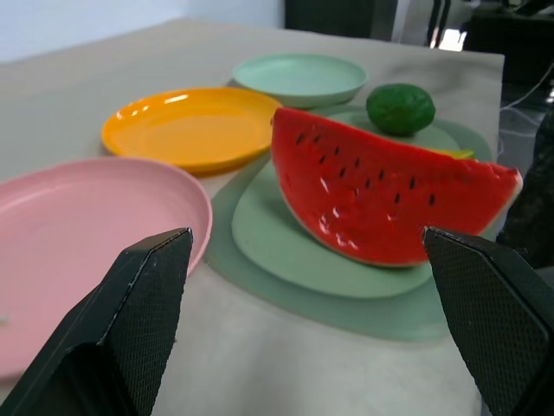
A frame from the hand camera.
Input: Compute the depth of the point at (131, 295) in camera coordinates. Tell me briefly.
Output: It's roughly 64 mm from the lens.
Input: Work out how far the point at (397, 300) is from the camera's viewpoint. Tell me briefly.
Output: 203 mm.
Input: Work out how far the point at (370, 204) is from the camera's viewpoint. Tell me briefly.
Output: Around 211 mm.
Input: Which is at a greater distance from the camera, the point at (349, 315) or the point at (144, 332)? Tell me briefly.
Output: The point at (349, 315) is the more distant one.
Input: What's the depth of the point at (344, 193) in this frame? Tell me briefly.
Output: I'd estimate 219 mm.
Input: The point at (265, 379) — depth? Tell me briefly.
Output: Roughly 170 mm.
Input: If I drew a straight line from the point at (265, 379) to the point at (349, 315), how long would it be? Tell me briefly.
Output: Around 59 mm.
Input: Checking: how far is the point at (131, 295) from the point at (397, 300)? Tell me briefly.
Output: ~175 mm
